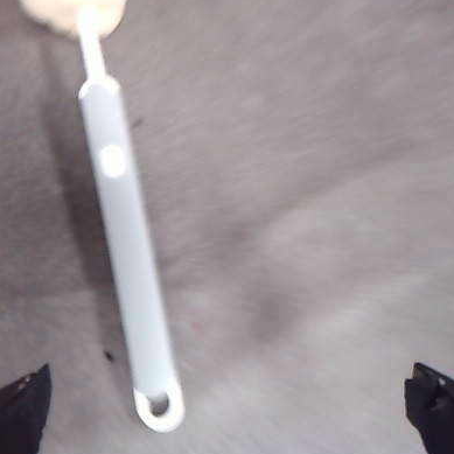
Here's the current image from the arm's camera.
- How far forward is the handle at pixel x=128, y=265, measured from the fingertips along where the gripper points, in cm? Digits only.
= 12.1
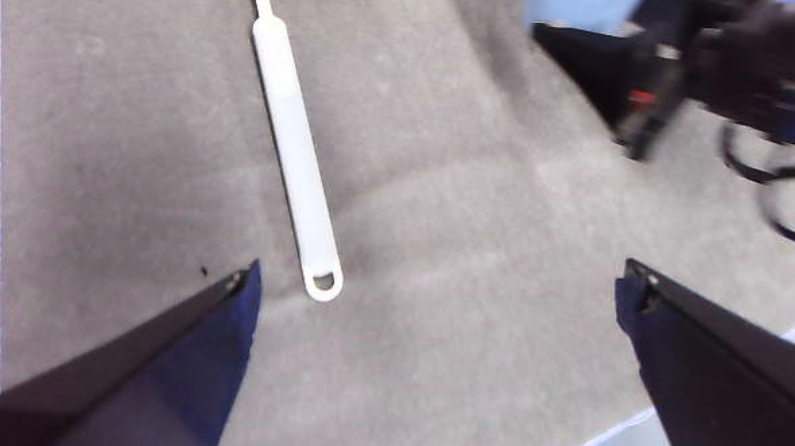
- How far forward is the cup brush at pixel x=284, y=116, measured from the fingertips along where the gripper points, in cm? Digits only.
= 21.0
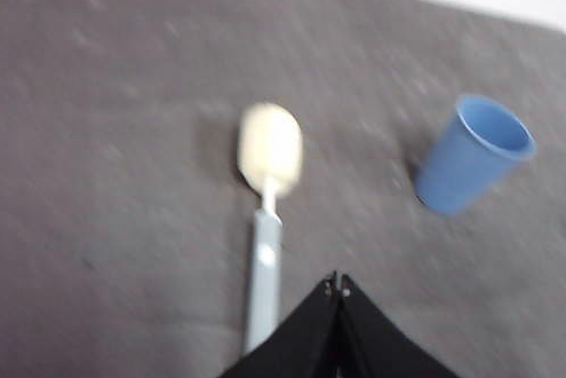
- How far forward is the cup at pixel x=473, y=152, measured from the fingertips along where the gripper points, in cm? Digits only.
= 33.8
